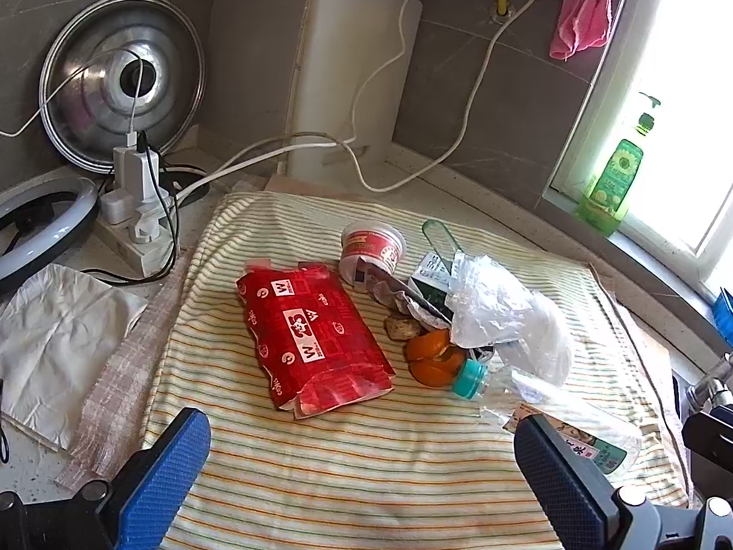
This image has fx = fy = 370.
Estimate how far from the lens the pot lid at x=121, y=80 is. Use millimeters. Its depth is about 381 millimeters.
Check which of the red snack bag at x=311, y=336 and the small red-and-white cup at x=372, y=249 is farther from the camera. The small red-and-white cup is the farther one.
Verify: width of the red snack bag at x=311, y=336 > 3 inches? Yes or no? Yes
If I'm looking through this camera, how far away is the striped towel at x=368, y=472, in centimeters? I'd say 26 centimeters.
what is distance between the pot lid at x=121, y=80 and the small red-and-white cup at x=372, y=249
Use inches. I get 18 inches.
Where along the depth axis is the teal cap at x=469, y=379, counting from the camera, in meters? Roughly 0.29 meters from the viewpoint.
